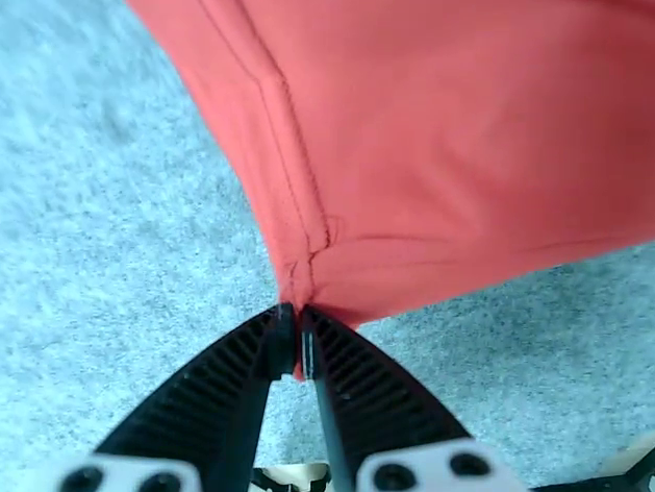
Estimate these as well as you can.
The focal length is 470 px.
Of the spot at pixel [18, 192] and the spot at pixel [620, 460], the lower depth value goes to the spot at pixel [18, 192].
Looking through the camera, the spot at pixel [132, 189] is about 15.5 cm away.
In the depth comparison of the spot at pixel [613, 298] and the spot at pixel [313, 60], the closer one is the spot at pixel [313, 60].
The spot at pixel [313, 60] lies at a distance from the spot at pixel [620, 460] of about 24.4 cm.
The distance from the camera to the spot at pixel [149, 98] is 14.0 cm.
